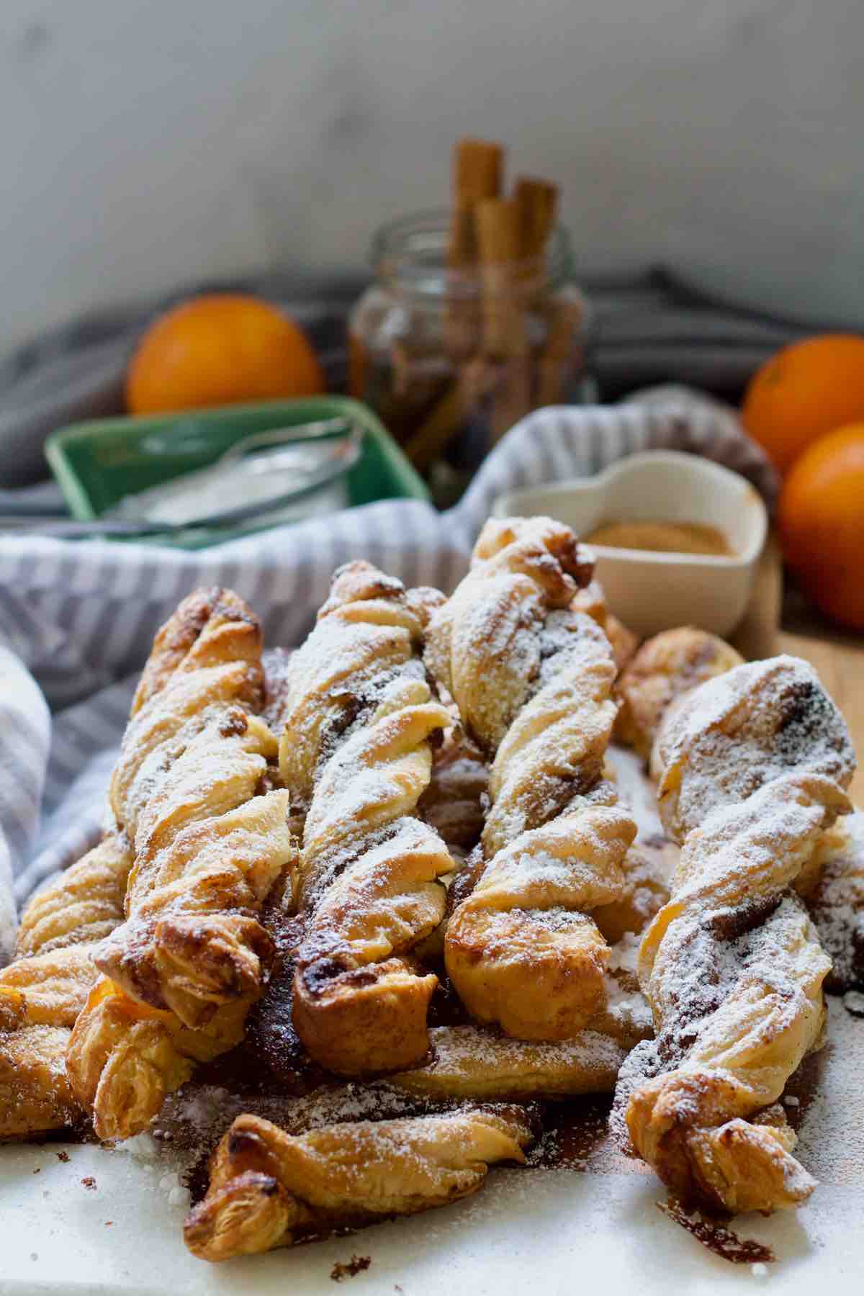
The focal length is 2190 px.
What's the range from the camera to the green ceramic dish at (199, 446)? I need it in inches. 32.9 inches
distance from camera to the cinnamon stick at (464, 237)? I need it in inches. 32.6 inches
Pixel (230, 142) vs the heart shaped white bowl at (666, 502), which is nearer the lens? the heart shaped white bowl at (666, 502)
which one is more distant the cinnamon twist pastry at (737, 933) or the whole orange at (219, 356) the whole orange
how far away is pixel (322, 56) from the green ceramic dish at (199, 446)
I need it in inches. 8.0 inches
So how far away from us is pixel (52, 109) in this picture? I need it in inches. 36.2 inches
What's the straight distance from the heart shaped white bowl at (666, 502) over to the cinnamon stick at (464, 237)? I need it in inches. 5.3 inches
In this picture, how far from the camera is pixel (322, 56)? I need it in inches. 36.6 inches
